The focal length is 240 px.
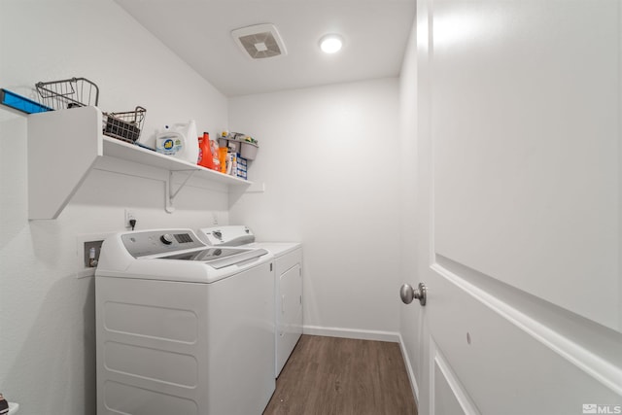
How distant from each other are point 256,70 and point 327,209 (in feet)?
5.08

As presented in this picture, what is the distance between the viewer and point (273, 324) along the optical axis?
1.73 meters

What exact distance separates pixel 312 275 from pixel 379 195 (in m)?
1.11

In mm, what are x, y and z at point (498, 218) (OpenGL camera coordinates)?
(298, -17, -378)

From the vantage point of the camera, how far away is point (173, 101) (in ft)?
6.49

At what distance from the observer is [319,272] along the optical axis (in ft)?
8.43

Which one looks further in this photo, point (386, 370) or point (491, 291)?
point (386, 370)

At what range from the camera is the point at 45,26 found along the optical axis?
1.16 meters

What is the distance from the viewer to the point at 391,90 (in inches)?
96.1

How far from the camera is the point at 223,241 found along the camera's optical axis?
7.05 feet

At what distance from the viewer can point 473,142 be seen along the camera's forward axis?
1.47ft

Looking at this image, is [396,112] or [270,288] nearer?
[270,288]

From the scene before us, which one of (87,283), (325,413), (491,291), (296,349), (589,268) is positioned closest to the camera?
(589,268)

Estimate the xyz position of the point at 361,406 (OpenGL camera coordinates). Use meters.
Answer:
(0.34, -1.34, -1.60)

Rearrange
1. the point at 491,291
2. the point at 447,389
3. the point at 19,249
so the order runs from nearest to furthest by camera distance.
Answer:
the point at 491,291 < the point at 447,389 < the point at 19,249

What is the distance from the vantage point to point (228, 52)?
204 cm

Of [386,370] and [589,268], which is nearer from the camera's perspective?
[589,268]

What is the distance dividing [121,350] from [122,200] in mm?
868

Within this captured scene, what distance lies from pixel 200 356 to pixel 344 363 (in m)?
1.42

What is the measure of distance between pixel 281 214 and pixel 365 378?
5.53ft

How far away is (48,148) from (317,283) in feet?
7.34

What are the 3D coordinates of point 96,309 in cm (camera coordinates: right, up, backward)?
(-112, -53, -124)

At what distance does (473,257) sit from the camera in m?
0.46
